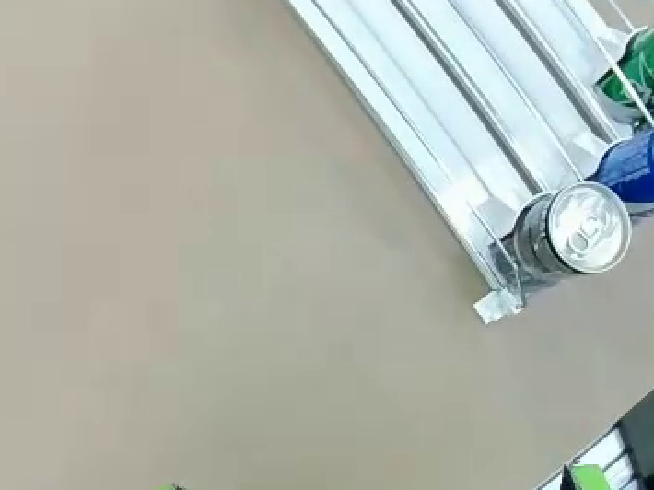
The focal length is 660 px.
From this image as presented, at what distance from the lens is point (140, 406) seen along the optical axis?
451 mm

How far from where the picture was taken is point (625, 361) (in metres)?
0.48

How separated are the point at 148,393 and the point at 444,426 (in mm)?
216

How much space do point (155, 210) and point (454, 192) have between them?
21.6 centimetres

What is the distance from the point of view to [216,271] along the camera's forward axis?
0.47 meters

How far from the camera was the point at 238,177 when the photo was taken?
1.565 feet

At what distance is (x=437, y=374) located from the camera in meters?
0.47

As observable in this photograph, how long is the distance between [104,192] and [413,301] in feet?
0.79

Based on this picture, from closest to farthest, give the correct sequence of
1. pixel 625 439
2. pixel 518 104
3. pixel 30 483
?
pixel 30 483 → pixel 518 104 → pixel 625 439

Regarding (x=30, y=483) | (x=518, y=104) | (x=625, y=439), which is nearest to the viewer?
(x=30, y=483)

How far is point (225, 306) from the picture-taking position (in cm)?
46.5

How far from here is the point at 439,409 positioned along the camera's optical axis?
0.47 m

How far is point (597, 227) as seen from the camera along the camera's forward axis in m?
0.36

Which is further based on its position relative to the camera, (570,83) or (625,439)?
(625,439)

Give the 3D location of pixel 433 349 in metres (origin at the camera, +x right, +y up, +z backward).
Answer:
(0.077, -0.074, -0.470)

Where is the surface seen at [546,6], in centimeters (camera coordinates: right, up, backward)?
(17.8, 20.1, -50.9)

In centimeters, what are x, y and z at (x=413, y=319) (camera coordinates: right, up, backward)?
(6.2, -5.3, -47.2)

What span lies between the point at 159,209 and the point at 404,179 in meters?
0.18

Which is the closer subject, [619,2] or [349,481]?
[349,481]

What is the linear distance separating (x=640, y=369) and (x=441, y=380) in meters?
0.17

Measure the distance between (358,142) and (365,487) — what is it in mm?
251

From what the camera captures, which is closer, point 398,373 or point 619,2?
point 398,373

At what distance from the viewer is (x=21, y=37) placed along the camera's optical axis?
481 millimetres
